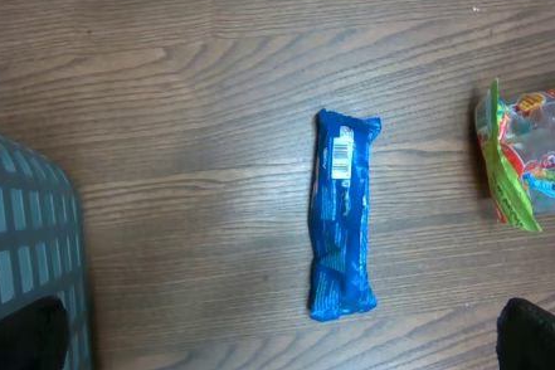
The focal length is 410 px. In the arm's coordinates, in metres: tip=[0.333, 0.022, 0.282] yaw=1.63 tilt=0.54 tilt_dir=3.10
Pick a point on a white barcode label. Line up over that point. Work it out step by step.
White barcode label: at (341, 142)
Going straight down, the gripper lands at: (257, 237)
Gap right in the picture ≈ 0.074 m
Gap up in the picture ≈ 0.087 m
Picture right, in the arm's axes = (cos(yaw), sin(yaw)) = (cos(1.63), sin(1.63)) = (-0.059, 0.998)
Picture up, in the arm's axes = (-sin(yaw), cos(yaw)) = (-0.998, -0.059)
Move = gap right · picture right + gap up · picture up = 0.074 · (-0.059, 0.998) + 0.087 · (-0.998, -0.059) = (-0.091, 0.069) m
Goal = tip + move = (0.333, 0.022) + (-0.091, 0.069) = (0.242, 0.091) m
Length of the move = √((-0.091)² + 0.069²) = 0.114 m
Lined up already (within 0.02 m)? 0.114 ≥ 0.02, so no
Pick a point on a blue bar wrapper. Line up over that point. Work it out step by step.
Blue bar wrapper: at (341, 295)
Going straight down, the gripper lands at: (257, 237)
Gap right in the picture ≈ 0.076 m
Gap up in the picture ≈ -0.050 m
Picture right, in the arm's axes = (cos(yaw), sin(yaw)) = (cos(1.63), sin(1.63)) = (-0.059, 0.998)
Picture up, in the arm's axes = (-sin(yaw), cos(yaw)) = (-0.998, -0.059)
Move = gap right · picture right + gap up · picture up = 0.076 · (-0.059, 0.998) + (-0.050) · (-0.998, -0.059) = (0.045, 0.079) m
Goal = tip + move = (0.333, 0.022) + (0.045, 0.079) = (0.378, 0.101) m
Length of the move = √(0.045² + 0.079²) = 0.091 m
Lined up already (within 0.02 m)? 0.091 ≥ 0.02, so no
